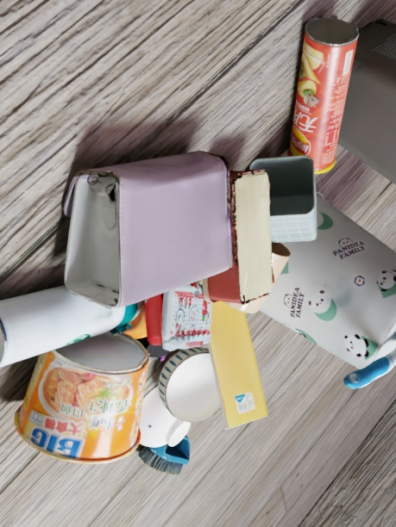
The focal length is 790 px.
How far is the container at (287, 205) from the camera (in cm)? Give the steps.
Edges: (285, 156), (285, 243)
True size parallel to the image plane ≈ 12.3 cm
Size in the image = 243 - 156 = 87 px
Depth = focal length * true size / size in the image = 790 * 12.3 / 87 = 111.7 cm
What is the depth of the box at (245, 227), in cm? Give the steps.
Edges: (266, 172), (230, 304)
True size parallel to the image plane ≈ 17.6 cm
Size in the image = sqrt((266 - 230)^2 + (304 - 172)^2) = 137 px
Depth = focal length * true size / size in the image = 790 * 17.6 / 137 = 101.5 cm
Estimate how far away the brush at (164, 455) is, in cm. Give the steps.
Edges: (137, 455), (190, 445)
True size parallel to the image plane ≈ 9.1 cm
Size in the image = sqrt((190 - 137)^2 + (455 - 445)^2) = 54 px
Depth = focal length * true size / size in the image = 790 * 9.1 / 54 = 133.1 cm
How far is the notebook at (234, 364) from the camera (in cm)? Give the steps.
Edges: (220, 301), (248, 423)
True size parallel to the image plane ≈ 19.2 cm
Size in the image = sqrt((248 - 220)^2 + (423 - 301)^2) = 125 px
Depth = focal length * true size / size in the image = 790 * 19.2 / 125 = 121.3 cm
